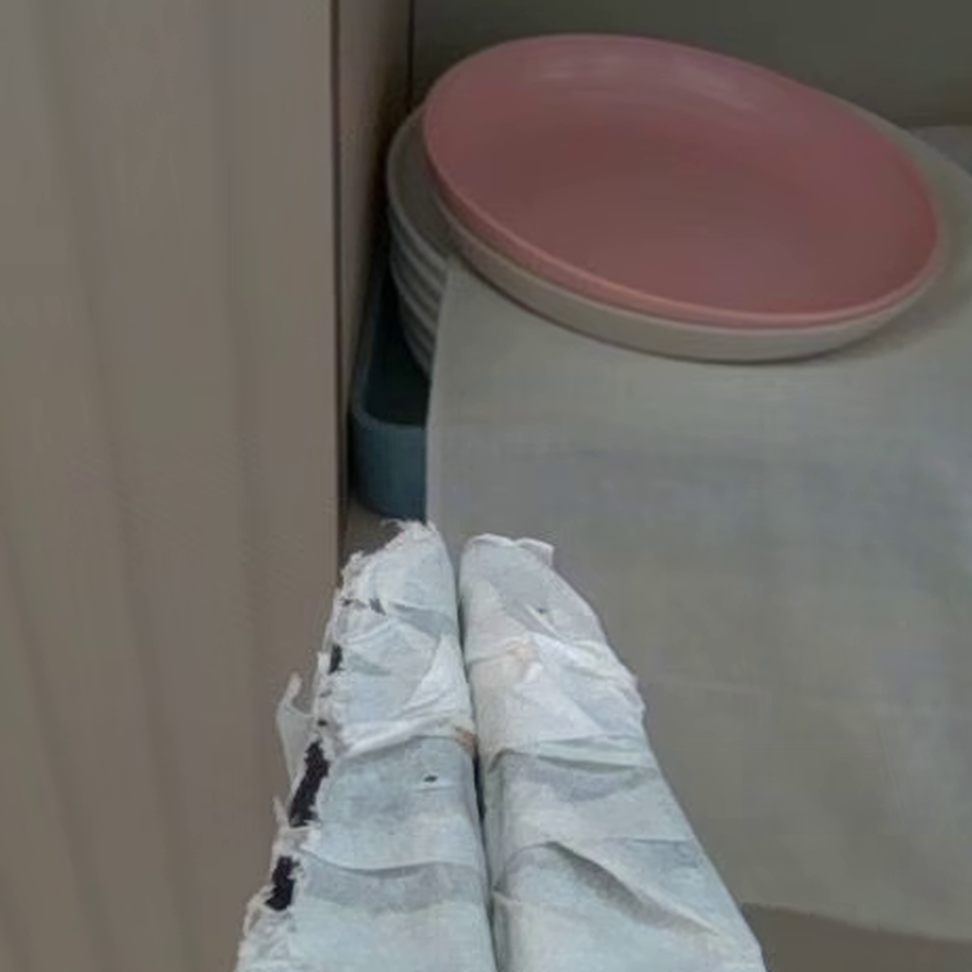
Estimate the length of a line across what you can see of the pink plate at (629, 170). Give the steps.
True size ~ 20.1 cm
Endpoints: (422, 121), (939, 245)
Size in the image = sqrt((939 - 422)**2 + (245 - 121)**2) = 532 px
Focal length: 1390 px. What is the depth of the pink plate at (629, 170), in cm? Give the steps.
Distance = focal length * true size / size in the image = 1390 * 20.1 / 532 = 52.5 cm
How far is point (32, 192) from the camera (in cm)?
40.3
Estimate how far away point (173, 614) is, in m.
0.521
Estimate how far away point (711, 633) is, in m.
0.514
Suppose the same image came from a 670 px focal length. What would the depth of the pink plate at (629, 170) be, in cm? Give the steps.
Distance = focal length * true size / size in the image = 670 * 20.1 / 532 = 25.3 cm
